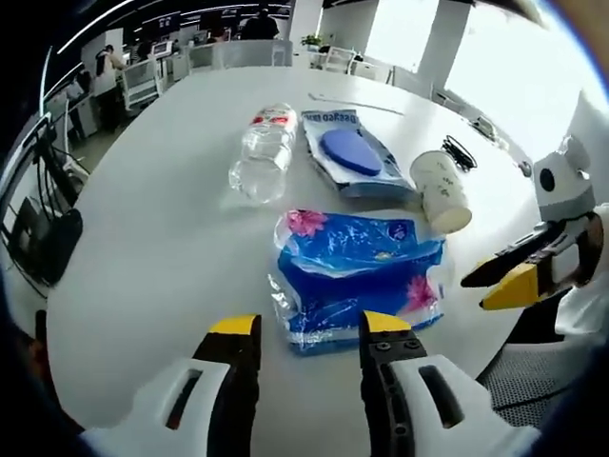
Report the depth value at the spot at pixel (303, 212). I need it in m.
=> Around 0.168 m
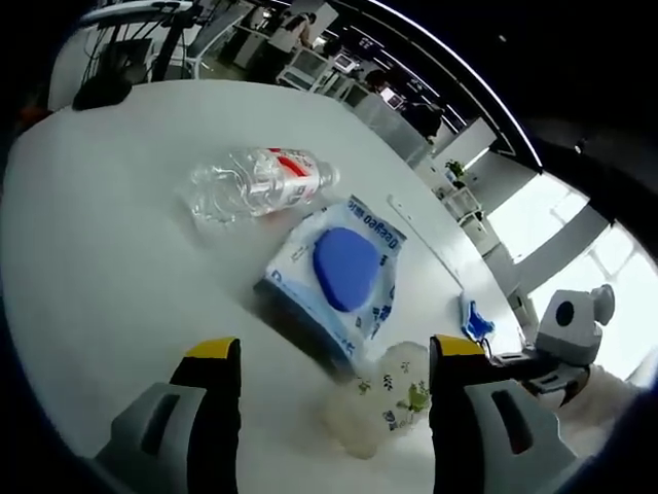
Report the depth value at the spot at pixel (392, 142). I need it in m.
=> Around 0.968 m
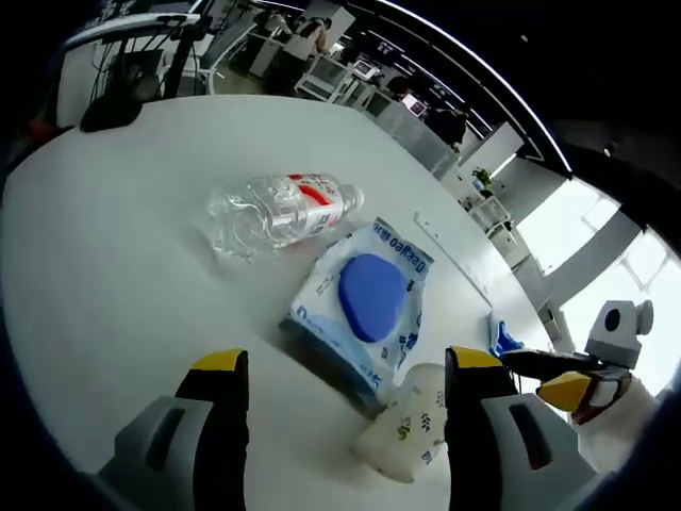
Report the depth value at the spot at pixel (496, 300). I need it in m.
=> Around 0.495 m
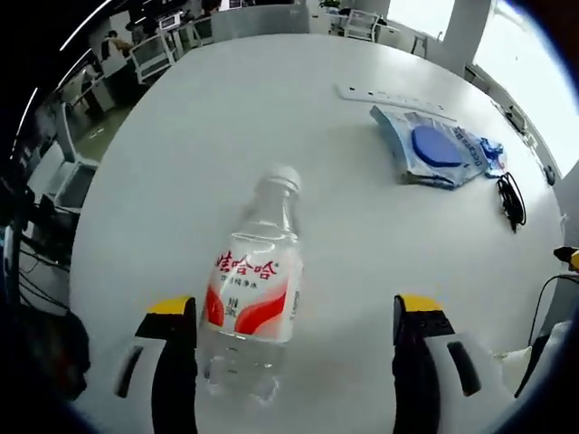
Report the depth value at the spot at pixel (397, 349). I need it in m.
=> Around 0.064 m
